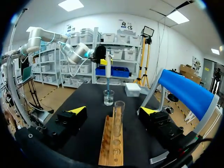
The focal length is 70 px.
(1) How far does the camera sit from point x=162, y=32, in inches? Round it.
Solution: Roughly 71 in from the viewpoint.
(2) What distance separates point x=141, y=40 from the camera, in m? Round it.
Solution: That's 1.57 m.
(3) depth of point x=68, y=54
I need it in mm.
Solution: 472 mm from the camera.
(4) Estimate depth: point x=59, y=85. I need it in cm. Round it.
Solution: Looks like 221 cm.
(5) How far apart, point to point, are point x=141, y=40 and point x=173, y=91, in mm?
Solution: Approximately 1832 mm.
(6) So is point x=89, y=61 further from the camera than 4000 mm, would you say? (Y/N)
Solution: N.
